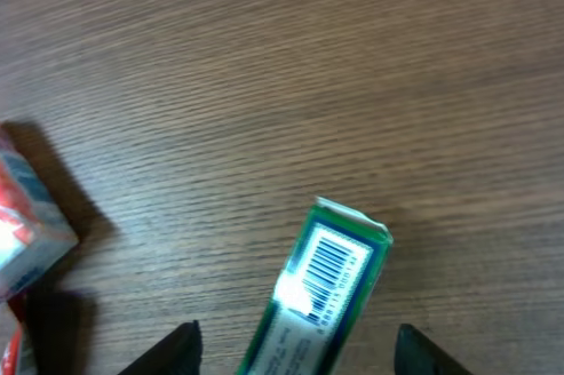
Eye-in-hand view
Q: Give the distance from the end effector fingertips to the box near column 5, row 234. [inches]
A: ~4.6 inches
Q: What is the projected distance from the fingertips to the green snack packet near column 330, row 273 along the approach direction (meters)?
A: ~0.014 meters
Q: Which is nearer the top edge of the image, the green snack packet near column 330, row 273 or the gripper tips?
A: the green snack packet near column 330, row 273
